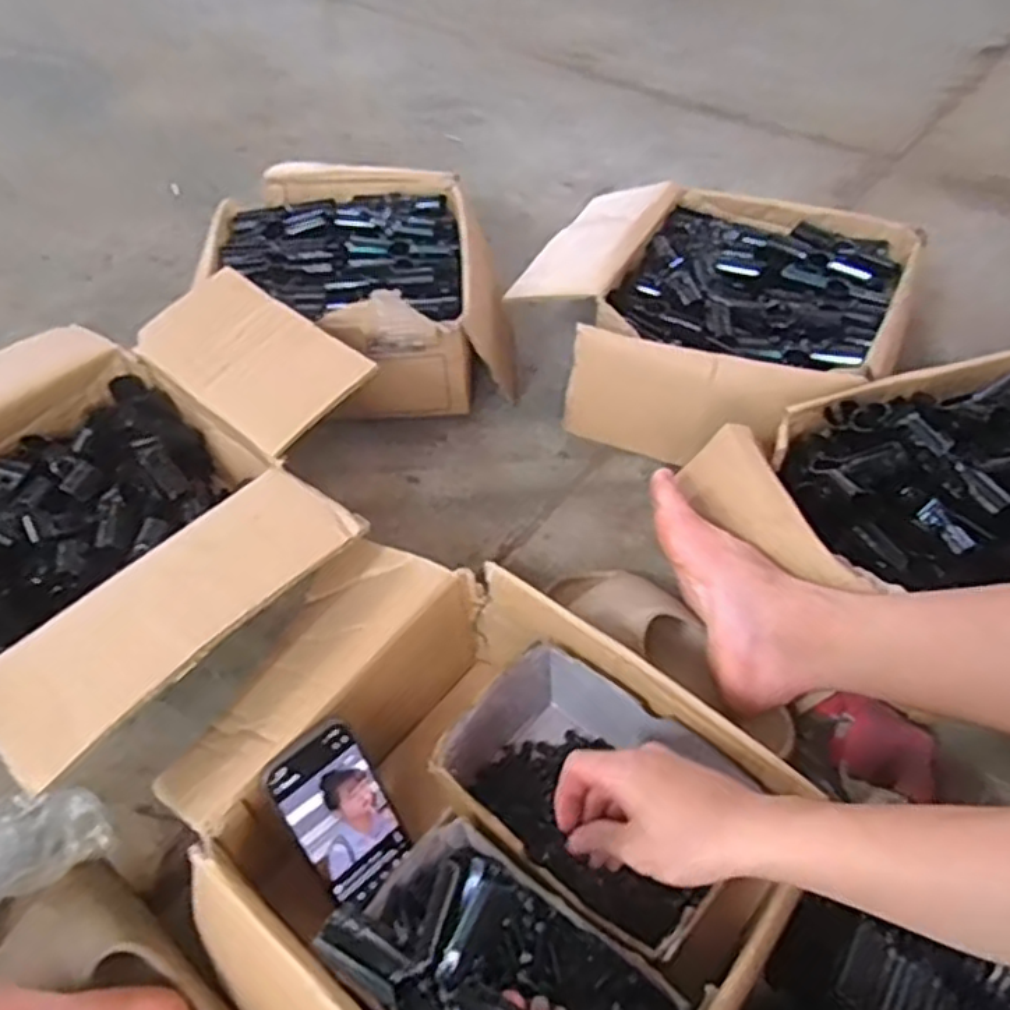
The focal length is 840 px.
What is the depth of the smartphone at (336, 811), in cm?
61.0
